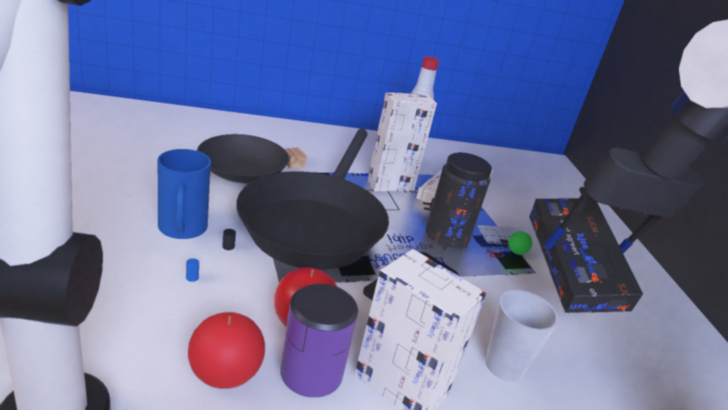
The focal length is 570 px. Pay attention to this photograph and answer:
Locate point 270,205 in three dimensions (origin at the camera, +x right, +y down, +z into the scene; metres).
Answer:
(-0.156, 0.001, 0.950)

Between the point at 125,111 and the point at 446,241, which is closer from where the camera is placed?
the point at 446,241

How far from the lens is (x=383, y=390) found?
65.0cm

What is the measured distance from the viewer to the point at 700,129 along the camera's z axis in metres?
0.581

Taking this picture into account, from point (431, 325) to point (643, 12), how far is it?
3.019ft

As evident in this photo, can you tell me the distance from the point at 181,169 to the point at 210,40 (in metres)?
0.444

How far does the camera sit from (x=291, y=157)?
1.067m

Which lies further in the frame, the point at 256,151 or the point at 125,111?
the point at 125,111

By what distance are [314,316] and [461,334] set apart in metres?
0.155

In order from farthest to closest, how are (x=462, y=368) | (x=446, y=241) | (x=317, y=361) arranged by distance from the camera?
(x=446, y=241)
(x=462, y=368)
(x=317, y=361)

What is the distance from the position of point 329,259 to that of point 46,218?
440 mm

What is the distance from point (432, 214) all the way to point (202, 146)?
0.431 meters

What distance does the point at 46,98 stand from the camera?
38.1cm

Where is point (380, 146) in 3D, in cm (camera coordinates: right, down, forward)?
(3.0, -10.7, 103.0)

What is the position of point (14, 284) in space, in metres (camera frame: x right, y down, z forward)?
(-0.255, 0.058, 0.414)

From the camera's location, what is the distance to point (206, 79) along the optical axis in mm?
1228

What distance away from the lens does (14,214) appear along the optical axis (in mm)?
400

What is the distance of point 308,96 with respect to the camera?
4.165ft

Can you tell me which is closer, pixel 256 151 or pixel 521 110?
pixel 256 151

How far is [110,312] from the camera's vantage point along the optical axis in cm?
68.9

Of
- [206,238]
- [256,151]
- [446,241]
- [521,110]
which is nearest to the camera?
[206,238]

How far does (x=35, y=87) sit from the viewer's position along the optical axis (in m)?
0.373

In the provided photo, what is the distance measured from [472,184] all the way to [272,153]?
39.8 centimetres
